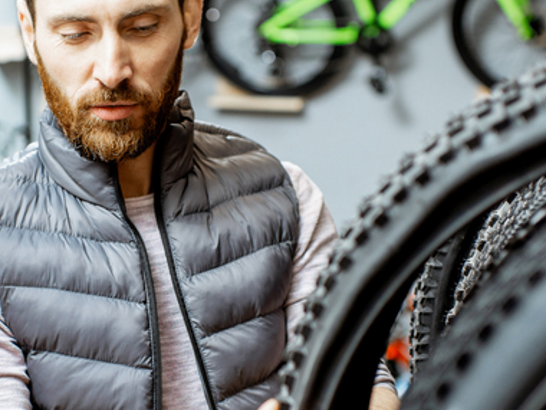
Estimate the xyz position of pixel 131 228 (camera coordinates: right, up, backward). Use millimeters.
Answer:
(-203, -33, -1087)

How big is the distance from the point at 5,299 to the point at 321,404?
67 cm

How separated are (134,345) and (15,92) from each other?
10.5 ft

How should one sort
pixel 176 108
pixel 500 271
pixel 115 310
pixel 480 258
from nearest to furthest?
1. pixel 500 271
2. pixel 480 258
3. pixel 115 310
4. pixel 176 108

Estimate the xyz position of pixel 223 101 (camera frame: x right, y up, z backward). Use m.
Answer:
(-0.29, 0.59, -4.42)

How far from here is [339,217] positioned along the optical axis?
14.7 feet

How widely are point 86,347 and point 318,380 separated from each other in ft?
2.02

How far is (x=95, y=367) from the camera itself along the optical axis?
100 cm

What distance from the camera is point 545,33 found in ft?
13.7

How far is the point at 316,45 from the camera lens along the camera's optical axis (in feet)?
14.2

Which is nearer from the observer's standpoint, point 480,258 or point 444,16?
point 480,258

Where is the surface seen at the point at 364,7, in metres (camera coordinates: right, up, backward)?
(0.45, 1.01, -4.18)

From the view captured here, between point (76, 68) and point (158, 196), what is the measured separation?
0.75 ft

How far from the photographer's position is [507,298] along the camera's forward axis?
1.22 ft

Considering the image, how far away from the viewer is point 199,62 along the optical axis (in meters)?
4.49

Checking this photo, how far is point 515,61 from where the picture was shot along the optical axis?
4284 mm

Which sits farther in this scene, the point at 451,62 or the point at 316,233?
the point at 451,62

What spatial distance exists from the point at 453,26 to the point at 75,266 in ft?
11.5

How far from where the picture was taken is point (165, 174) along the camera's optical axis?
1.16m

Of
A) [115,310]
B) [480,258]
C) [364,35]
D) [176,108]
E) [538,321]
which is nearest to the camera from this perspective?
[538,321]

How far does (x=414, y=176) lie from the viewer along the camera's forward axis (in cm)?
42

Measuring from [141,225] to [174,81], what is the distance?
22 cm
